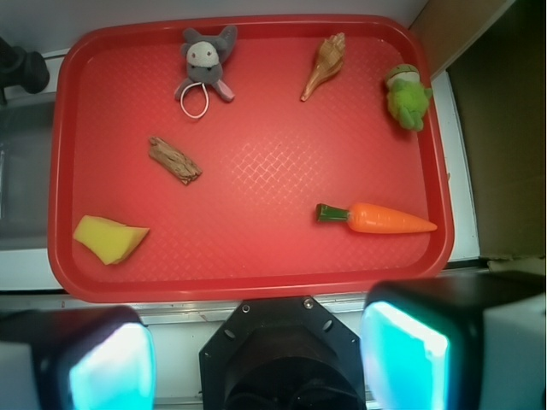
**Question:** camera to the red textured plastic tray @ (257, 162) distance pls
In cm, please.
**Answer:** 30.4 cm

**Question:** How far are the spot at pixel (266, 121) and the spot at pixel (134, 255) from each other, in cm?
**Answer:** 20.2 cm

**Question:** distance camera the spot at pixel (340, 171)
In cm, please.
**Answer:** 30.3 cm

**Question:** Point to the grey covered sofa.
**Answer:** not in this picture

